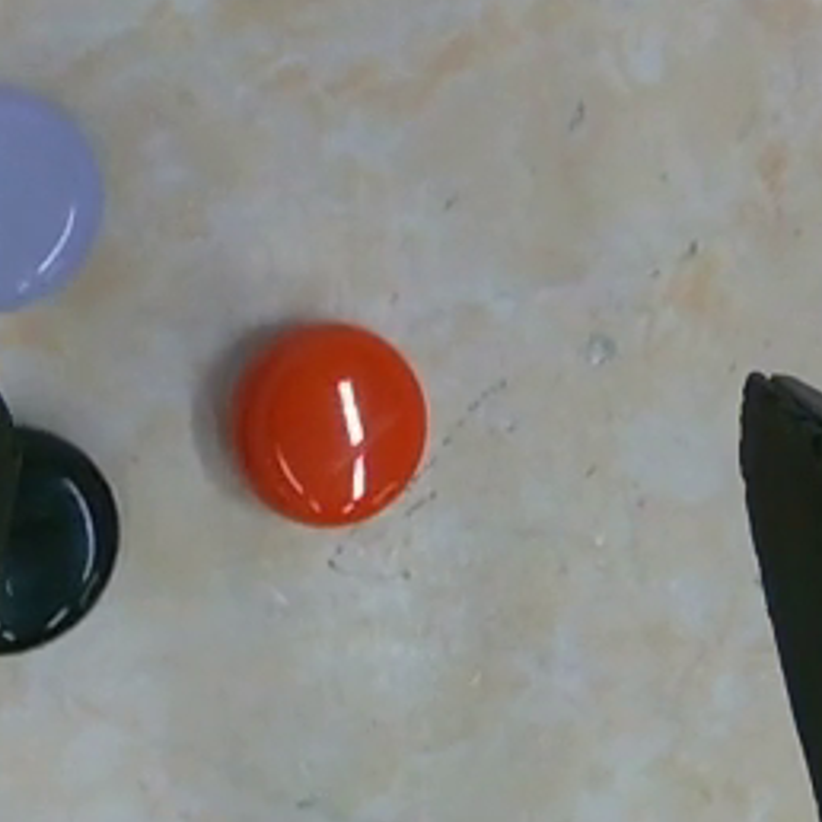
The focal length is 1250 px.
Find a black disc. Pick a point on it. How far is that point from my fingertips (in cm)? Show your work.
Where the fingertips would meet: at (377, 411), depth ~ 14.9 cm
Black disc: at (58, 552), depth ~ 26.6 cm
Ahead = object depth - fingertip depth = 26.6 - 14.9 = 11.7 cm
Right of the fingertips ~ -6.8 cm
Down from the fingertips ~ 4.6 cm
Total distance = sqrt(ahead**2 + right**2 + down**2) = sqrt(11.7**2 + (-6.8)**2 + 4.6**2) = 14.3 cm
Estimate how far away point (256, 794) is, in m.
0.302
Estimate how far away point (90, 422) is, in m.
0.290
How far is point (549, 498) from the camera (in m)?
0.341
